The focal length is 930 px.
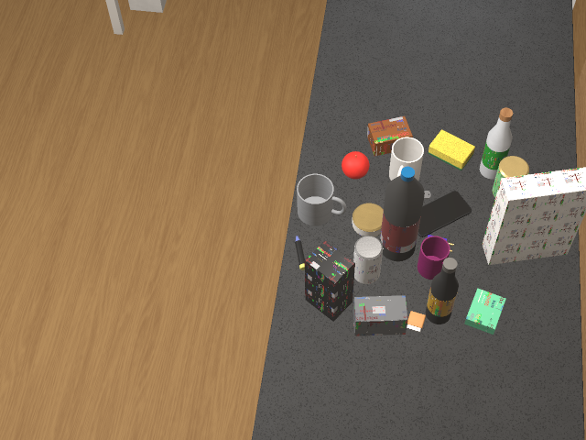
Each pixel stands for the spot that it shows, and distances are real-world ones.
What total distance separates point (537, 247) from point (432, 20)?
827 mm

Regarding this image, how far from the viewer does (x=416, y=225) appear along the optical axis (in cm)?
215.5

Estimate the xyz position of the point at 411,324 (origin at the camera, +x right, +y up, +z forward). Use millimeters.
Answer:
(276, -242, 2163)

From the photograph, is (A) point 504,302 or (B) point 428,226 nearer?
(A) point 504,302

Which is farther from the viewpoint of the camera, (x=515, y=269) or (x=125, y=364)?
(x=125, y=364)

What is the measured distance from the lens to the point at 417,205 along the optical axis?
2074mm

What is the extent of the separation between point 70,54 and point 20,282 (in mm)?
1060

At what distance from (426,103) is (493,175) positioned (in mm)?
297

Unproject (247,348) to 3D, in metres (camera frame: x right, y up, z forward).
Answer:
(-0.149, -0.423, 3.057)

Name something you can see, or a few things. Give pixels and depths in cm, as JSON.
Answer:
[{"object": "plug", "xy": [416, 322], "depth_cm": 216.6}, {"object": "mug", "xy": [432, 256], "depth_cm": 226.8}]

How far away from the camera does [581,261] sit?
2.70 metres

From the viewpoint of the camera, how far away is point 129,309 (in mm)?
3145

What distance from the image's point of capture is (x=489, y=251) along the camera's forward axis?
7.317 ft

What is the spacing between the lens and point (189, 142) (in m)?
3.53

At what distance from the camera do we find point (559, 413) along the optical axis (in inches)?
80.62

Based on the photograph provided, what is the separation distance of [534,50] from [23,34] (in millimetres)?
2194

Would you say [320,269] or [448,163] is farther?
[448,163]

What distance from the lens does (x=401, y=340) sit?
7.058 feet
